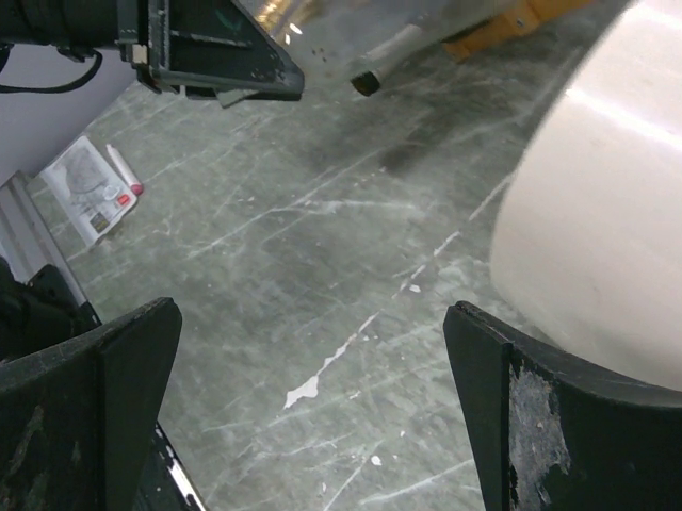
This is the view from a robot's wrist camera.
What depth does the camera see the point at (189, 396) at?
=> The camera is 42.8 centimeters from the point at (189, 396).
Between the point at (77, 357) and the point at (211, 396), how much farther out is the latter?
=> About 32.9 centimeters further away.
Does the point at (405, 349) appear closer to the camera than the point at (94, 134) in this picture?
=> Yes.
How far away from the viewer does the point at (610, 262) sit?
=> It's roughly 17.2 centimeters from the lens.
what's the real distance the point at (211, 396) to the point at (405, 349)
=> About 18.4 centimeters, straight-line.
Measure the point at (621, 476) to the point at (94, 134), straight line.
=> Looks like 70.9 centimeters.
